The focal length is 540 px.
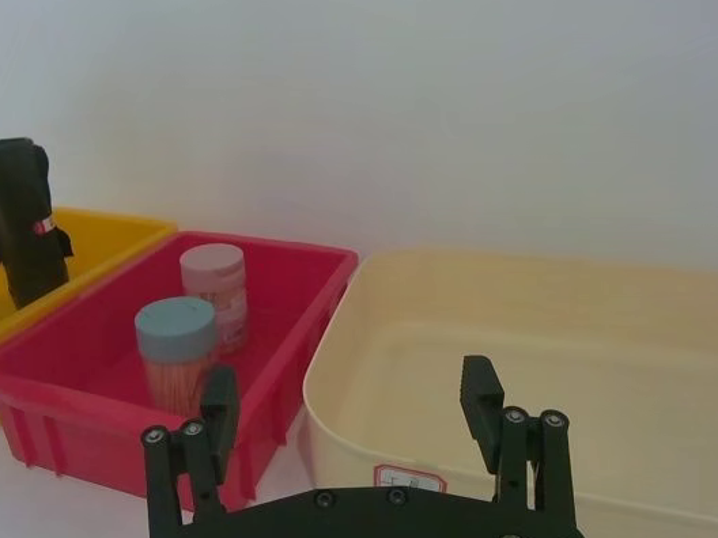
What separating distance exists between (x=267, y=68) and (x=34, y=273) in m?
0.273

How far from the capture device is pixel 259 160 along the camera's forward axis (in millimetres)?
522

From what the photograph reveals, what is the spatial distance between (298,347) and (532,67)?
0.289 m

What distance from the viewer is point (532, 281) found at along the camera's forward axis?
0.450m

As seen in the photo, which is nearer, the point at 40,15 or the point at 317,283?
the point at 317,283

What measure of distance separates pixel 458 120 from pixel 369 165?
0.292ft

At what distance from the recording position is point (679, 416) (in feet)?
1.281

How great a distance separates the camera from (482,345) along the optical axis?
461mm

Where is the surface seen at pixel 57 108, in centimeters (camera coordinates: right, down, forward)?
(-32.7, -17.5, 55.8)

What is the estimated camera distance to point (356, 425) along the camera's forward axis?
0.374m

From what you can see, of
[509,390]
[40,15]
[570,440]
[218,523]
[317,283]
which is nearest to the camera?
[218,523]

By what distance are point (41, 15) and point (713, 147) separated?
2.022ft

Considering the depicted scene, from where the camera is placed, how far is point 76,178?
594 mm

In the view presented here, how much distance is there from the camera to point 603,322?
452 mm

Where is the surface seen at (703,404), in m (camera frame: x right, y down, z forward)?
(0.249, 0.098, 0.402)

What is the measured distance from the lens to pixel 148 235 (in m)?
0.518

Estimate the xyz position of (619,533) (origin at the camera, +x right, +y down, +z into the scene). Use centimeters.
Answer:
(10.3, 10.5, 21.7)

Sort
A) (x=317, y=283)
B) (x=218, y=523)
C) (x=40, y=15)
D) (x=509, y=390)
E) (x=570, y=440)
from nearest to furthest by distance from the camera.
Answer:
(x=218, y=523), (x=570, y=440), (x=509, y=390), (x=317, y=283), (x=40, y=15)

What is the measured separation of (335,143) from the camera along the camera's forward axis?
1.621 ft

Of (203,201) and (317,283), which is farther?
(203,201)

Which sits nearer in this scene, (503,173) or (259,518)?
(259,518)

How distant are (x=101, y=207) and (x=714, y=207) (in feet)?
1.982

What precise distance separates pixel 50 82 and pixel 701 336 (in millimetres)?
656
